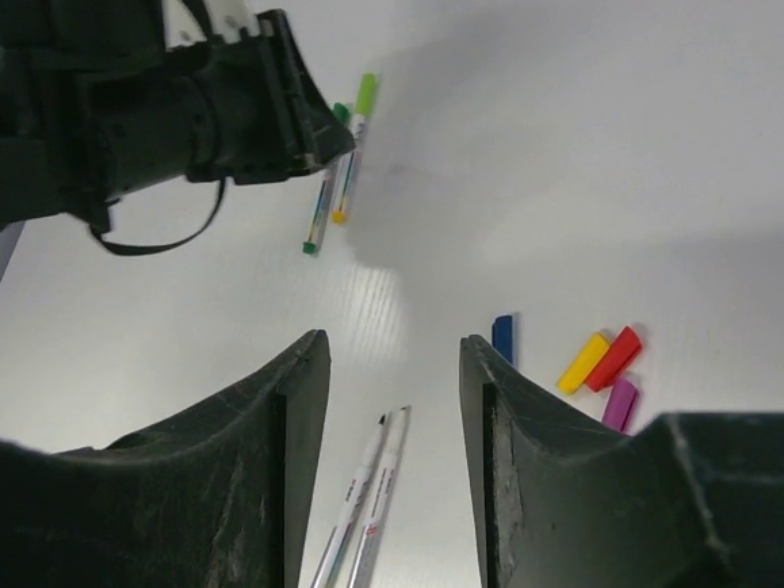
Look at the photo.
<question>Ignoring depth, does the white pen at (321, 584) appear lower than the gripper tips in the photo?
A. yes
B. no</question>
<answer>A</answer>
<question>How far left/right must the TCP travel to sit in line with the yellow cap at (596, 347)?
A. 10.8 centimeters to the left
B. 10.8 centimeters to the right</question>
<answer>B</answer>
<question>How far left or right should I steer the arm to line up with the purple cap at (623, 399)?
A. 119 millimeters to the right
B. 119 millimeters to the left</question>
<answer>A</answer>
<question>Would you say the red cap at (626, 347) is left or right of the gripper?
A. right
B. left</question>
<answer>A</answer>
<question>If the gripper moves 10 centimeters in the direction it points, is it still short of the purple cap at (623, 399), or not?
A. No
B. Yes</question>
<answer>A</answer>
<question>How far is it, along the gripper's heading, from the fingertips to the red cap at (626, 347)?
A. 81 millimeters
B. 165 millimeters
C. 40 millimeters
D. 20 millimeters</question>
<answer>A</answer>
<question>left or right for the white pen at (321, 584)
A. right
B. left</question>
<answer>B</answer>
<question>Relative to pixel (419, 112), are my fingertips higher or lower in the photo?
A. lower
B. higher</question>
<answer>A</answer>
